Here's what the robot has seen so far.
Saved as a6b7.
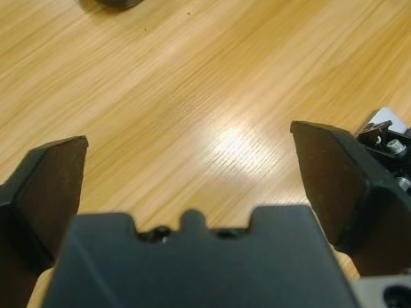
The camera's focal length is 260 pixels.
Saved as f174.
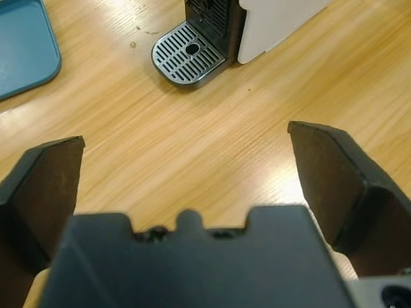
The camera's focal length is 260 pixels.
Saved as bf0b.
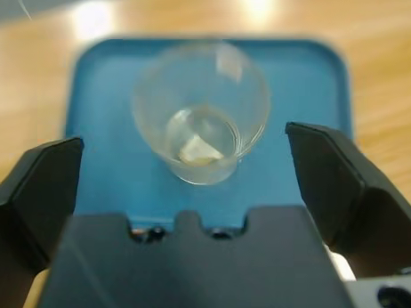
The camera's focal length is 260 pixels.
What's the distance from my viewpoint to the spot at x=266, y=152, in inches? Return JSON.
{"estimate_in": 8.7}
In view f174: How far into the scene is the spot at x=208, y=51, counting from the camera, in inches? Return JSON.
{"estimate_in": 13.7}
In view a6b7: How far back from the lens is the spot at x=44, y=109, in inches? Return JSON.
{"estimate_in": 10.1}
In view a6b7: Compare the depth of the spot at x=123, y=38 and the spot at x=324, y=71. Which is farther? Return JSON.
{"estimate": "spot at x=324, y=71"}
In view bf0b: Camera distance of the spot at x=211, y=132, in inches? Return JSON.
{"estimate_in": 8.9}
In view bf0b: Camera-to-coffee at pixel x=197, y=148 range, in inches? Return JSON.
{"estimate_in": 8.8}
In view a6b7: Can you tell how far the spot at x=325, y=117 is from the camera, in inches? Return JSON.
{"estimate_in": 12.9}
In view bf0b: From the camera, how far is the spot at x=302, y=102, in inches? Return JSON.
{"estimate_in": 9.1}
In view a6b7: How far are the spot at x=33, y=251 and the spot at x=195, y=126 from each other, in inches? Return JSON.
{"estimate_in": 8.7}
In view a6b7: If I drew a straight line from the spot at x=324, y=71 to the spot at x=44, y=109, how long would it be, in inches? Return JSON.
{"estimate_in": 12.8}
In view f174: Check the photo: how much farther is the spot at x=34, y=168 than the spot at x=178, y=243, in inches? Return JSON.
{"estimate_in": 1.3}
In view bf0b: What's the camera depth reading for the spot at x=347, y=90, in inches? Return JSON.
{"estimate_in": 8.9}
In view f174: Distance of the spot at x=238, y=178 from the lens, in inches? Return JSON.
{"estimate_in": 12.8}
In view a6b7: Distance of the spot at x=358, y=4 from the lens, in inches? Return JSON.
{"estimate_in": 14.6}
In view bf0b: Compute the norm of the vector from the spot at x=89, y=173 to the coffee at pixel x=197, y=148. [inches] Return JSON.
{"estimate_in": 3.7}
